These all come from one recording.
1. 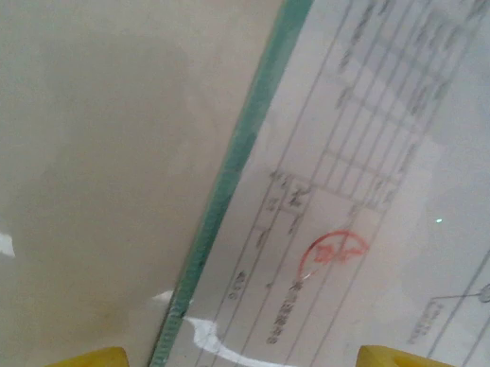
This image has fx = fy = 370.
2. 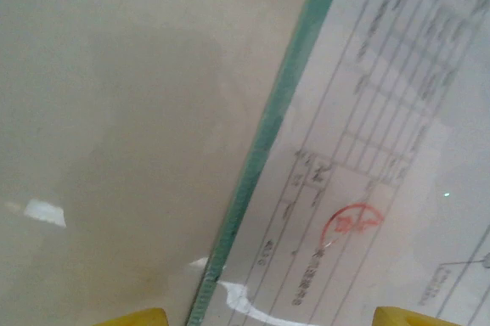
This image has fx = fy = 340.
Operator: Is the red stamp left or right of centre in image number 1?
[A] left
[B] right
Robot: B
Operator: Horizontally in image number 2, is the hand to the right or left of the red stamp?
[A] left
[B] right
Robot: A
